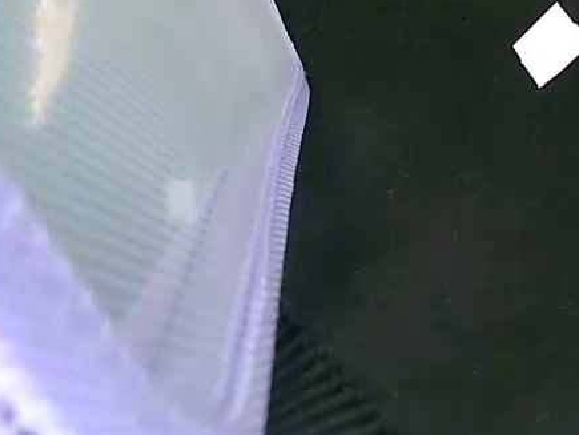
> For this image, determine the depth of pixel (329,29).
23.6 centimetres
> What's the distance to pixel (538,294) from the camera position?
27.7 centimetres
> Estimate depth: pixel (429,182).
25.8 centimetres
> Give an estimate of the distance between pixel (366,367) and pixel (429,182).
8.8 centimetres
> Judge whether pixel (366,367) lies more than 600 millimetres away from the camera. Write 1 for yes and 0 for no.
0
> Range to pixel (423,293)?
27.2 centimetres
